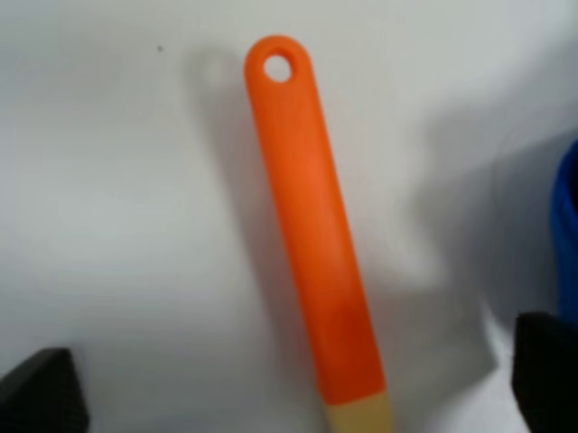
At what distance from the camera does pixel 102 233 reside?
121 mm

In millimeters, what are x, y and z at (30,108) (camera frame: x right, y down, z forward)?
(-57, -24, 120)

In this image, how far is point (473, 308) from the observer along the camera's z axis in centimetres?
12.8

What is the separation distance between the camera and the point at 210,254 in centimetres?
12.3

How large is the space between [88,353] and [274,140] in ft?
0.203

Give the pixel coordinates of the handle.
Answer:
(312, 244)

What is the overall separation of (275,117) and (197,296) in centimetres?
4.4

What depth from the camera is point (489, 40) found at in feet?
0.421

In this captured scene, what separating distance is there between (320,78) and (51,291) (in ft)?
0.249

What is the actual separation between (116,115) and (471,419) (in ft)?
0.348

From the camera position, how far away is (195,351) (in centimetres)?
12.3

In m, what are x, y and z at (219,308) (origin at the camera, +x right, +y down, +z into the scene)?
(-0.017, 0.020, 0.123)

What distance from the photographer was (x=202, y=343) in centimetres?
12.3

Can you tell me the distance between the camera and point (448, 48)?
0.128 meters

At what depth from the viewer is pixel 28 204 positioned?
0.395ft
